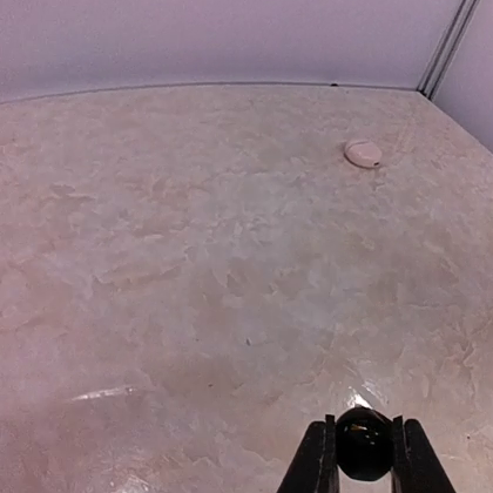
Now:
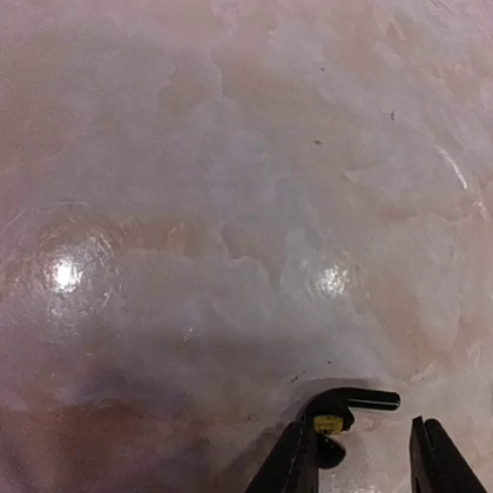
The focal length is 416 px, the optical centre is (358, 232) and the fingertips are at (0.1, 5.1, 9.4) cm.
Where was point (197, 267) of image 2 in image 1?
[179, 471]
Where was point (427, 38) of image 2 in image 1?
[257, 265]
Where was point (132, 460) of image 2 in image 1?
out of view
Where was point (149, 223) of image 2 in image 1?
[150, 462]
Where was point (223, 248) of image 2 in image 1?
[187, 459]
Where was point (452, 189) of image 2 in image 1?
[304, 363]
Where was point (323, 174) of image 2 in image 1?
[220, 400]
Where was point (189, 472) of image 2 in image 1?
out of view
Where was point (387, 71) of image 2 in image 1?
[236, 313]
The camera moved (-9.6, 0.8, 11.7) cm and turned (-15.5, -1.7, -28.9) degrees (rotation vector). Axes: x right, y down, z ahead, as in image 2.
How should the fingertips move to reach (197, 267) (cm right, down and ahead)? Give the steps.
In image 1: (179, 471)
Lens distortion: too large to triangulate
Estimated depth ≈ 11.2 cm
Right of the camera ≈ -4.6 cm
Down from the camera ≈ 1.0 cm
From the fingertips = (right, down, depth) − fingertips = (-4.6, 1.0, 11.2) − (0.1, 5.1, 9.4) = (-4.7, -4.1, 1.8) cm
If I closed now, would that point be between the fingertips? no
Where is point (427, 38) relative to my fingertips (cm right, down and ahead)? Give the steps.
In image 1: (257, 265)
Lens distortion: too large to triangulate
Estimated depth ≈ 21.8 cm
Right of the camera ≈ 4.0 cm
Down from the camera ≈ -11.1 cm
From the fingertips = (right, down, depth) − fingertips = (4.0, -11.1, 21.8) − (0.1, 5.1, 9.4) = (3.9, -16.2, 12.4) cm
If I closed now, would that point be between the fingertips? no
